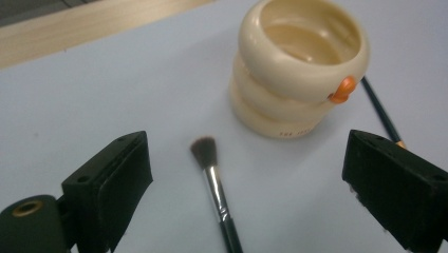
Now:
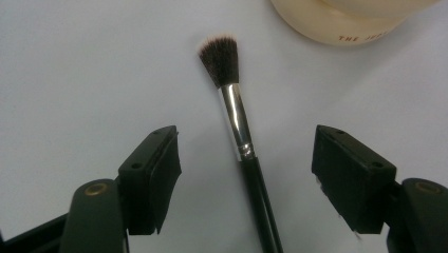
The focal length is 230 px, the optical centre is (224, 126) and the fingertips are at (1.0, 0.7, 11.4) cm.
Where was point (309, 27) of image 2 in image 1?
[260, 128]
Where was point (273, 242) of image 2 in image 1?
out of view
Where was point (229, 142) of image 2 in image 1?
[211, 207]
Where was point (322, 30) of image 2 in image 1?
[269, 129]
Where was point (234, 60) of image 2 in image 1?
[213, 150]
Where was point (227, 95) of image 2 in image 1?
[209, 173]
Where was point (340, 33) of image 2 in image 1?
[280, 130]
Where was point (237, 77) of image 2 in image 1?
[216, 162]
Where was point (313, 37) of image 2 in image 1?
[265, 134]
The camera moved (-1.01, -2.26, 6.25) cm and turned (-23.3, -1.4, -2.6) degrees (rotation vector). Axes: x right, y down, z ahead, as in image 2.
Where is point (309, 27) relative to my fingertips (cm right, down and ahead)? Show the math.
In image 1: (260, 128)
Lens distortion: small
Corrected for the turn = (260, 128) rotated by (23.3, 1.4, 2.6) degrees = (271, 31)
Shift in x = 271 − 309 = -38 px
Pixels from centre = 271 − 224 = 47 px
Depth = (focal length × move right − pixels from centre × move ahead) / shift = (230 × (-1.01) − 47 × 6.25) / (-38) = (-232.3 − 293.75) / (-38) = -526.05 / (-38) = 13.8 cm
Right of the camera = (x − centre x) × depth / focal length = (309 − 224) × 13.8 / 230 = 5.1 cm
Down from the camera = (y − centre y) × depth / focal length = (27 − 126) × 13.8 / 230 = -5.9 cm
From the fingertips = (right, down, depth) − fingertips = (5.1, -5.9, 13.8) − (1.0, 0.7, 11.4) = (4.1, -6.6, 2.4) cm
Would the fingertips close on that exact spot? no
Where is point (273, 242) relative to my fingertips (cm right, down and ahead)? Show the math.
In image 1: out of view, so can't triangulate
Depth by eye ≈ 13.4 cm
Right of the camera = (x − centre x) × depth / focal length = (273 − 224) × 13.4 / 230 = 2.9 cm
Down from the camera = (y − centre y) × depth / focal length = (242 − 126) × 13.4 / 230 = 6.8 cm
From the fingertips = (right, down, depth) − fingertips = (2.9, 6.8, 13.4) − (1.0, 0.7, 11.4) = (1.9, 6.1, 2.0) cm
Would the fingertips close on that exact spot? no
